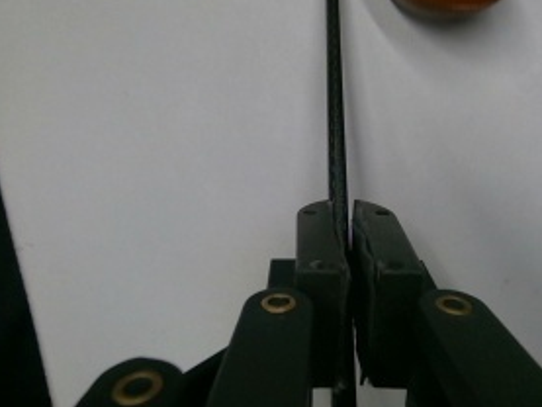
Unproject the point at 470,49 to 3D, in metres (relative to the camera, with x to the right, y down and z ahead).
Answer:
(0.070, -0.054, 0.144)

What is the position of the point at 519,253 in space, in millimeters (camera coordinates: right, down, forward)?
(73, 15, 119)

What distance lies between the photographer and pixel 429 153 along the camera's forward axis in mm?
133

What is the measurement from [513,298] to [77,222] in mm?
137

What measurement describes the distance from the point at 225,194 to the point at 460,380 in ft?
0.319

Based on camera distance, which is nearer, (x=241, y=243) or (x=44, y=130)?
(x=241, y=243)

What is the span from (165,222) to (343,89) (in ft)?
0.245

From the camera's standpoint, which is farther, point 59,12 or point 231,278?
point 59,12

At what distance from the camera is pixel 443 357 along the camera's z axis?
0.192ft

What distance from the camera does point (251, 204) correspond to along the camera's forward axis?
136 mm

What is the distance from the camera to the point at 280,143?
0.142 m

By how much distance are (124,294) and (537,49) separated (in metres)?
0.160

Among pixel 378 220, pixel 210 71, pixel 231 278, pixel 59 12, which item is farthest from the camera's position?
pixel 59 12

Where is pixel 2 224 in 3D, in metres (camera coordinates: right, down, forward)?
(-0.149, 0.012, 0.245)

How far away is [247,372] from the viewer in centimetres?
5.5

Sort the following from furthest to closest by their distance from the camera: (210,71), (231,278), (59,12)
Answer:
(59,12), (210,71), (231,278)

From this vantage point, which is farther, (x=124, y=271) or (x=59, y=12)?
(x=59, y=12)

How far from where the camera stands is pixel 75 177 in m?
0.150

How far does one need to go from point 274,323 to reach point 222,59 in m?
0.117

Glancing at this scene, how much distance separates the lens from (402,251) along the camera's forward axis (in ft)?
0.257

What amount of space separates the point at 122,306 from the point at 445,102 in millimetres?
122

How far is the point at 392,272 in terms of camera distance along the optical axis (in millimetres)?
72

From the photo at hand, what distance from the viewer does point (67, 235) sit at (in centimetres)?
14.3
